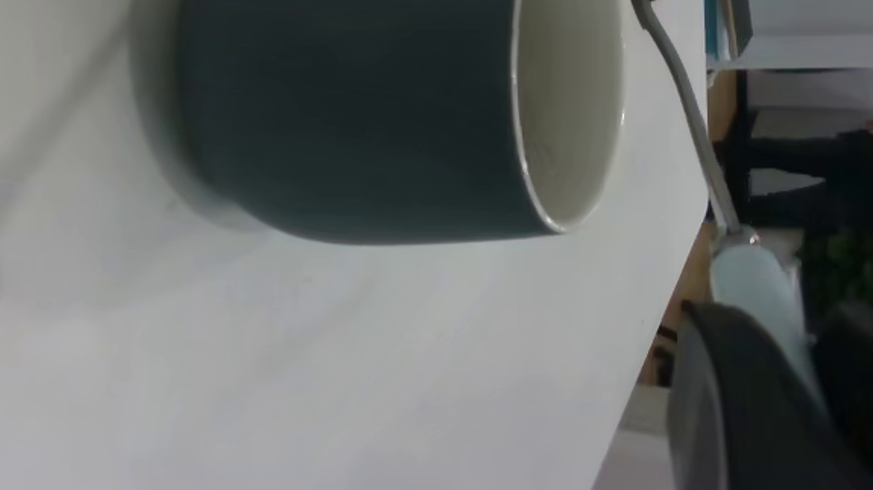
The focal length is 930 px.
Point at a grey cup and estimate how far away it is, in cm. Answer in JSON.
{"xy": [366, 53], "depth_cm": 19.4}
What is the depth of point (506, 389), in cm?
43.3
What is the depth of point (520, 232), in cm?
20.8
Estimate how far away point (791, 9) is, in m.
1.57
